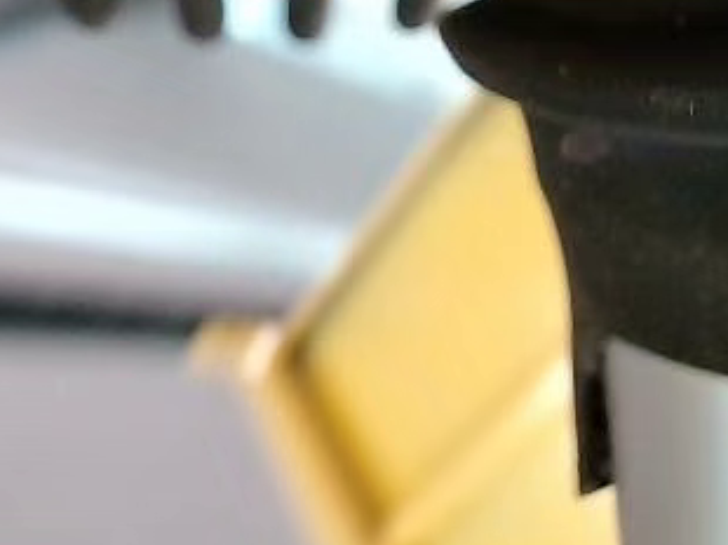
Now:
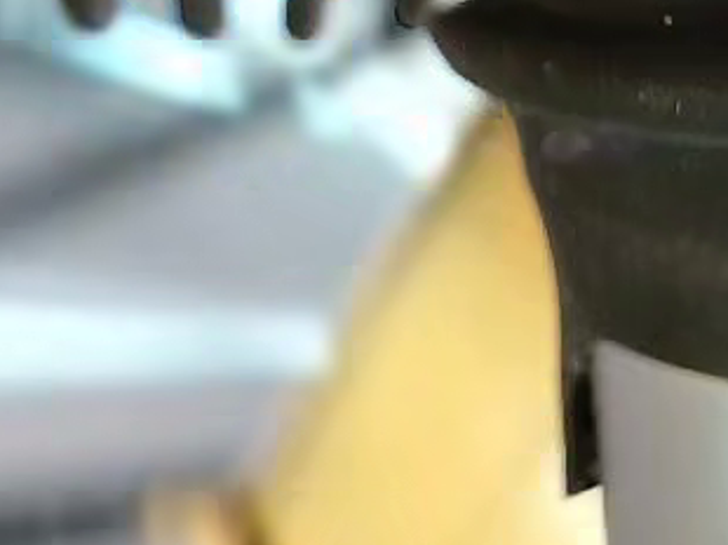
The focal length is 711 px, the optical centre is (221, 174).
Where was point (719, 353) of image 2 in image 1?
on the gripper
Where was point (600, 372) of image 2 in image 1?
on the gripper
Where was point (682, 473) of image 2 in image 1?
on the gripper
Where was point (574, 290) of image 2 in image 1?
on the gripper
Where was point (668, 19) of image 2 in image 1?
on the gripper
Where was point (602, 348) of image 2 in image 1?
on the gripper
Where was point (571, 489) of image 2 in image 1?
on the gripper
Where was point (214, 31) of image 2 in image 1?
on the gripper
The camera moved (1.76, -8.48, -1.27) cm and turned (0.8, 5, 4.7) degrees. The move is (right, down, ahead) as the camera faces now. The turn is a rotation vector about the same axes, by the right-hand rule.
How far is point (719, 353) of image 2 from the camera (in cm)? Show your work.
In image 1: it moves with the camera, so can't triangulate
Estimated depth: about 5.5 cm
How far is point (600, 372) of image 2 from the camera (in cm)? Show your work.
In image 1: it moves with the camera, so can't triangulate
Estimated depth: about 6.5 cm
